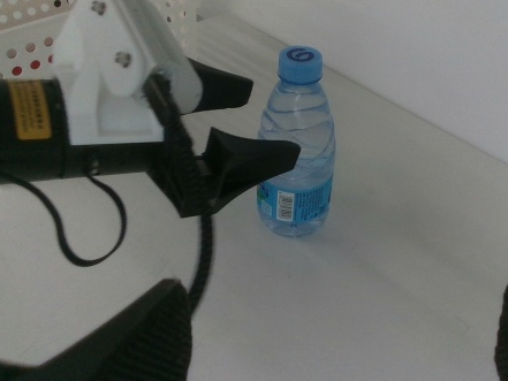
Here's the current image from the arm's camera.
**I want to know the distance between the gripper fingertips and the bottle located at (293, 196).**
11.9 inches in a straight line.

